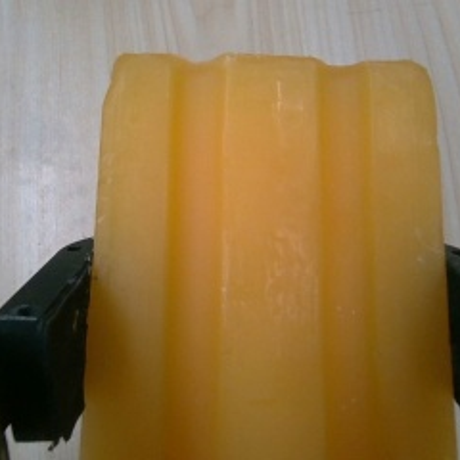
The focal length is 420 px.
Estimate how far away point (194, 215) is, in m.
0.081
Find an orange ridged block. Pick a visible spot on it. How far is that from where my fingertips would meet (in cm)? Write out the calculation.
Where the fingertips would meet: pixel (250, 253), depth: about 11.2 cm
Orange ridged block: pixel (271, 340), depth: about 7.6 cm
Ahead = object depth - fingertip depth = 7.6 - 11.2 = -3.6 cm
Right of the fingertips: about 0.1 cm
Down from the fingertips: about 1.4 cm
Distance = sqrt(ahead^2 + right^2 + down^2) = sqrt((-3.6)^2 + 0.1^2 + 1.4^2) = 3.9 cm
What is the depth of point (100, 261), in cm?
8.1
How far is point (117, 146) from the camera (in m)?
0.082
